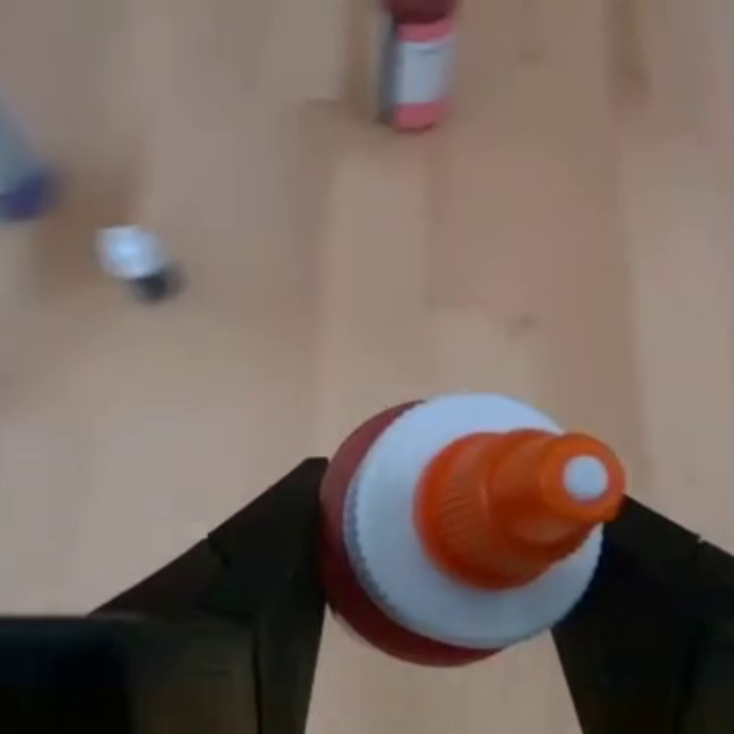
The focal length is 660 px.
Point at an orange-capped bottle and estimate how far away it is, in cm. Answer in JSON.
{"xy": [467, 527], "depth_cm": 6.4}
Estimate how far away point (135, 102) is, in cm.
33.7
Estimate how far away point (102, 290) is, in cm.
30.1
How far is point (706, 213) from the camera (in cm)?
31.8
